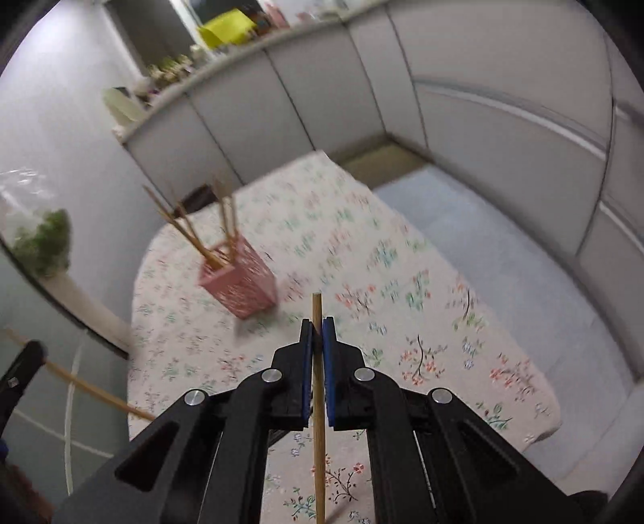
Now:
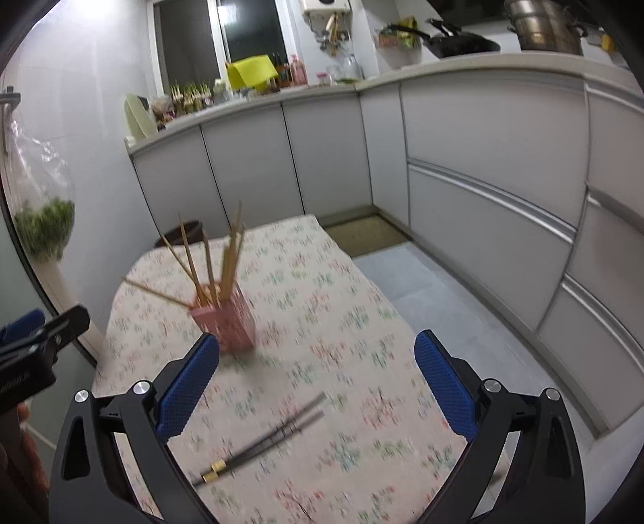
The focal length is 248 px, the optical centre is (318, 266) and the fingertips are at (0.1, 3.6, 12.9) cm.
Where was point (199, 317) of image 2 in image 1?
[210, 285]
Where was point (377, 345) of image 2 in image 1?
[410, 283]
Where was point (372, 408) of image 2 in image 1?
[411, 361]
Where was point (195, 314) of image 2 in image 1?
[204, 282]
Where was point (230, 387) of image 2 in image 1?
[256, 354]
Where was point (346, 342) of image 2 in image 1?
[375, 284]
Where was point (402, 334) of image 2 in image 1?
[437, 267]
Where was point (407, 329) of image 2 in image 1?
[442, 261]
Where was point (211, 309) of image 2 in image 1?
[222, 273]
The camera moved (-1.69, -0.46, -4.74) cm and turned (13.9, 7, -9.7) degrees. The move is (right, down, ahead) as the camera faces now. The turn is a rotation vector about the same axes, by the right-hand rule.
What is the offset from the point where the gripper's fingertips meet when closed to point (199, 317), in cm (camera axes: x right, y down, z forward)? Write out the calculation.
Match in image 1: (210, 285)
Lens distortion: too large to triangulate
Estimated depth ~ 32.1 cm
Right of the camera ~ -16.9 cm
Down from the camera ~ 7.3 cm
Offset = (right, down, depth) - fingertips = (-16.9, 7.3, 32.1) - (0.1, 3.6, 12.9) = (-17.0, 3.7, 19.2) cm
Between the fingers? no
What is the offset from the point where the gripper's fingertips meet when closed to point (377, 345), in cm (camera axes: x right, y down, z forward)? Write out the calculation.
Match in image 1: (410, 283)
Lens distortion: too large to triangulate
Estimated depth ~ 33.5 cm
Right of the camera ~ 8.5 cm
Down from the camera ~ 11.3 cm
Offset = (right, down, depth) - fingertips = (8.5, 11.3, 33.5) - (0.1, 3.6, 12.9) = (8.4, 7.7, 20.6) cm
Between the fingers? no
